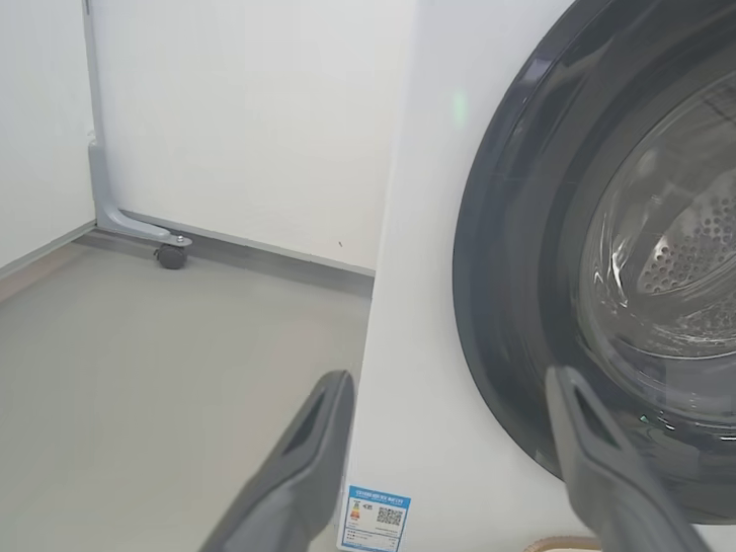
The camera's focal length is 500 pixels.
<question>quick q: the spot at pixel (646, 60) farther from cam than the door at pixel (520, 276)?</question>
<answer>nope</answer>
<question>Quick one: depth of the spot at pixel (709, 424)? [m]</question>
<answer>0.376 metres</answer>
<question>how far is the door at pixel (520, 276) from the spot at pixel (402, 388) in real life
[m]</question>
<answer>0.159 metres</answer>
<question>Could you check if the spot at pixel (402, 388) is closer to the camera than 0.7 metres?</question>
<answer>yep</answer>
